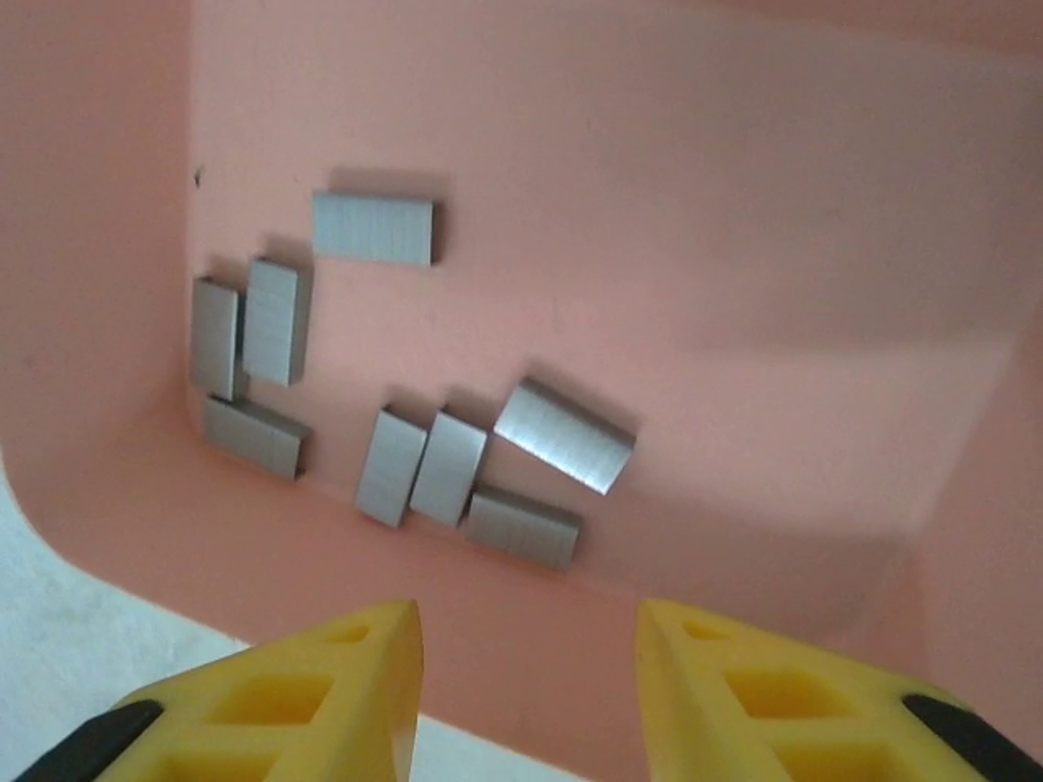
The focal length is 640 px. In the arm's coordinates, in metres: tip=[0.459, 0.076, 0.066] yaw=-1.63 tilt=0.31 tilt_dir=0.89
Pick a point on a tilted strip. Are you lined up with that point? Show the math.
Tilted strip: pixel (563, 434)
Going straight down, the gripper lands at: (582, 488)
Offset right in the picture ≈ -0.003 m
Offset up in the picture ≈ 0.015 m
Picture right, in the arm's axes = (cos(yaw), sin(yaw)) = (cos(-1.63), sin(-1.63)) = (-0.059, -0.998)
Picture up, in the arm's axes = (-sin(yaw), cos(yaw)) = (0.998, -0.059)
Move = offset right × picture right + offset up × picture up = -0.003 × (-0.059, -0.998) + 0.015 × (0.998, -0.059) = (0.015, 0.002) m
Target = tip + move = (0.459, 0.076) + (0.015, 0.002) = (0.474, 0.078) m
Distance to move = √(0.015² + 0.002²) = 0.015 m
Lined up (within 0.02 m)? 0.015 < 0.02, so yes
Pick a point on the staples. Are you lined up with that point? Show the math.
Staples: pixel (445, 468)
Going straight down, the gripper lands at: (582, 488)
Offset right in the picture ≈ -0.030 m
Offset up in the picture ≈ 0.003 m
Picture right, in the arm's axes = (cos(yaw), sin(yaw)) = (cos(-1.63), sin(-1.63)) = (-0.059, -0.998)
Picture up, in the arm's axes = (-sin(yaw), cos(yaw)) = (0.998, -0.059)
Move = offset right × picture right + offset up × picture up = -0.030 × (-0.059, -0.998) + 0.003 × (0.998, -0.059) = (0.005, 0.030) m
Target = tip + move = (0.459, 0.076) + (0.005, 0.030) = (0.464, 0.106) m
Distance to move = √(0.005² + 0.030²) = 0.030 m
Lined up (within 0.02 m)? 0.030 ≥ 0.02, so no
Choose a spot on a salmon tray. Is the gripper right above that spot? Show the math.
Salmon tray: pixel (734, 243)
Going straight down, the gripper lands at: (582, 488)
Offset right in the picture ≈ 0.028 m
Offset up in the picture ≈ 0.053 m
Picture right, in the arm's axes = (cos(yaw), sin(yaw)) = (cos(-1.63), sin(-1.63)) = (-0.059, -0.998)
Picture up, in the arm's axes = (-sin(yaw), cos(yaw)) = (0.998, -0.059)
Move = offset right × picture right + offset up × picture up = 0.028 × (-0.059, -0.998) + 0.053 × (0.998, -0.059) = (0.051, -0.031) m
Target = tip + move = (0.459, 0.076) + (0.051, -0.031) = (0.510, 0.045) m
Distance to move = √(0.051² + (-0.031)²) = 0.060 m
Lined up (within 0.02 m)? 0.060 ≥ 0.02, so no
